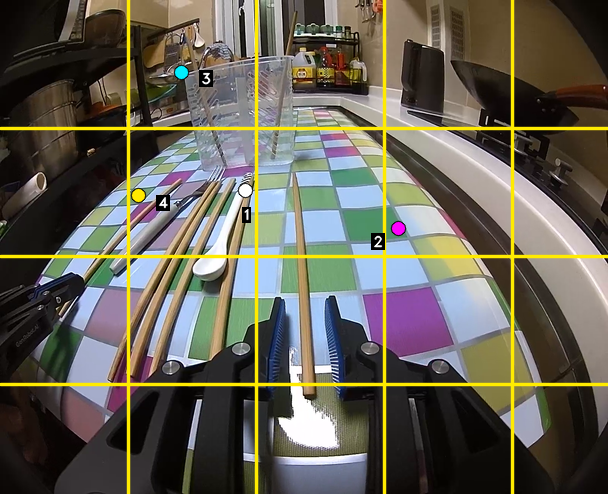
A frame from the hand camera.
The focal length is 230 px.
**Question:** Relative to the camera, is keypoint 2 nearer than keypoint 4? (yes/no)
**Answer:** Yes

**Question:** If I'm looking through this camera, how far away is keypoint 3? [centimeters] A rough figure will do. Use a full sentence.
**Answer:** The range from the camera to keypoint 3 is 96 centimeters.

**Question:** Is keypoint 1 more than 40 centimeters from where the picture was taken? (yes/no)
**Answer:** No

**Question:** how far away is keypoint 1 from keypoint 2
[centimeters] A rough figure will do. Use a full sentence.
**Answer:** Measured point to point, keypoint 2 and keypoint 1 are 16 centimeters apart.

